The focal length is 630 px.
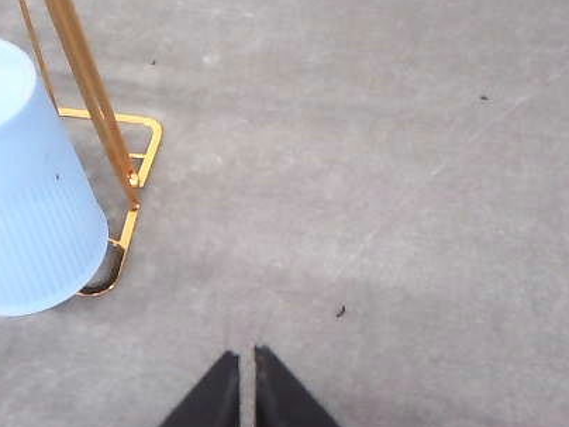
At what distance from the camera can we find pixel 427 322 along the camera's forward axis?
13.37 inches

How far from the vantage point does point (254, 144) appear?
40.6cm

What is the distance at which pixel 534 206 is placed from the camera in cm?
38.0

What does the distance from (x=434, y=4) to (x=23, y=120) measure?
0.343 meters

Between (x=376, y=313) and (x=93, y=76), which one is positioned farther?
(x=376, y=313)

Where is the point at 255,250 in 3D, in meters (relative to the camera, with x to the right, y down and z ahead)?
(-0.017, 0.021, 0.364)

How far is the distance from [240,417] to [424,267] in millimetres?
269

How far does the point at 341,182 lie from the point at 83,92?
6.64 inches

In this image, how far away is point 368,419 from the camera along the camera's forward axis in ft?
1.021

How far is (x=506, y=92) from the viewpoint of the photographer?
43.0cm

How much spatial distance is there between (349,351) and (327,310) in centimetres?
2.5

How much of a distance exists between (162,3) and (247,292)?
0.833ft

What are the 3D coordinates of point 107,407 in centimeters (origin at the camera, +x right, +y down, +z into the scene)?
(-8.8, 9.7, 31.3)

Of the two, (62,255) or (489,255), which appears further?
(489,255)

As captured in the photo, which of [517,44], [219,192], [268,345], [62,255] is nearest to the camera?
[62,255]

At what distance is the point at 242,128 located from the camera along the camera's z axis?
41.4 centimetres

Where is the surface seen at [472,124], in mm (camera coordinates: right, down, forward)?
(119, -56, 415)

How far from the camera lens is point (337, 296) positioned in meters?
0.348

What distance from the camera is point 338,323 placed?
13.34 inches

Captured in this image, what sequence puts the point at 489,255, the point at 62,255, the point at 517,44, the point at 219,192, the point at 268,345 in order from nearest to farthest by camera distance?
the point at 62,255 → the point at 268,345 → the point at 489,255 → the point at 219,192 → the point at 517,44

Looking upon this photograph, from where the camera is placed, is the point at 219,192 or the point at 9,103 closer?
the point at 9,103

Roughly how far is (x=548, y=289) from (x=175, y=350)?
201 millimetres

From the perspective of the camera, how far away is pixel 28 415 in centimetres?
31.0
